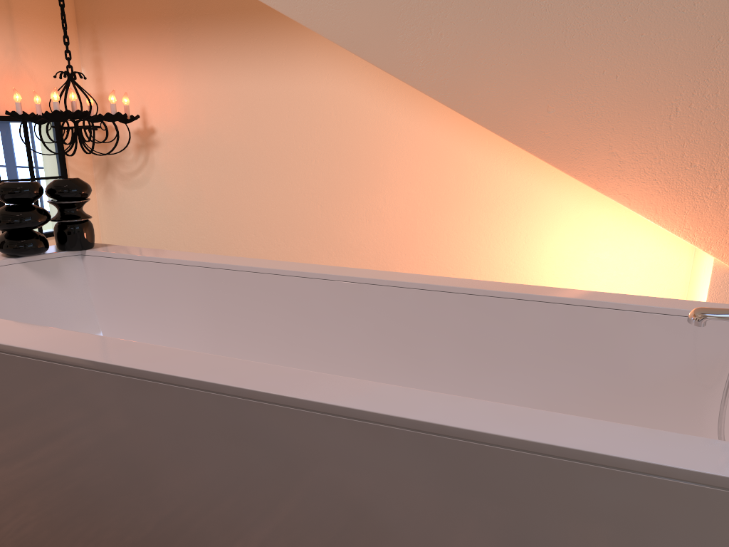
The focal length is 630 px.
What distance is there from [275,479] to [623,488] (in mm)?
466

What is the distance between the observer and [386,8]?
5.68 ft

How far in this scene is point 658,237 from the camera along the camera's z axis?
2670 mm

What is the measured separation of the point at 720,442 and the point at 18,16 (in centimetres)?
363

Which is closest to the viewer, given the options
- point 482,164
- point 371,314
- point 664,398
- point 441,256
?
point 664,398

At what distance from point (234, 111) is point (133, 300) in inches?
69.0

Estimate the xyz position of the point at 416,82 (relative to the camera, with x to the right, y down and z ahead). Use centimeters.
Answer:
(15, -65, 189)

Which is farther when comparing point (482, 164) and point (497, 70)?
point (482, 164)

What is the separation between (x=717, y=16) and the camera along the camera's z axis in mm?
1487

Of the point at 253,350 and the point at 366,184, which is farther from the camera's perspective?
the point at 366,184

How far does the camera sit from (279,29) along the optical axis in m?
3.08

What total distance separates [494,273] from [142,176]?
2.06 m

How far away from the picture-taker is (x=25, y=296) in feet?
5.69

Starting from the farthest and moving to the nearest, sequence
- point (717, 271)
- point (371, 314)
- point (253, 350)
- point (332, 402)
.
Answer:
point (717, 271) > point (253, 350) > point (371, 314) > point (332, 402)

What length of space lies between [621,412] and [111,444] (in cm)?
104

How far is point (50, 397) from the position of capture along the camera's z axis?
40.7 inches

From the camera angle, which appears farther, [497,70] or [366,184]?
[366,184]

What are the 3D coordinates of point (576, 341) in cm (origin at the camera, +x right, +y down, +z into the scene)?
(47, 9, 139)

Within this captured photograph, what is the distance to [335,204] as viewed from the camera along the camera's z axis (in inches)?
126

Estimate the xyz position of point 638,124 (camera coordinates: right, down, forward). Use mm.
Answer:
(768, -489, 1770)

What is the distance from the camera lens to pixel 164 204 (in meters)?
3.59

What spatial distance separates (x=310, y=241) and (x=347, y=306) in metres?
1.78

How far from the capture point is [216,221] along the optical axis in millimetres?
3491
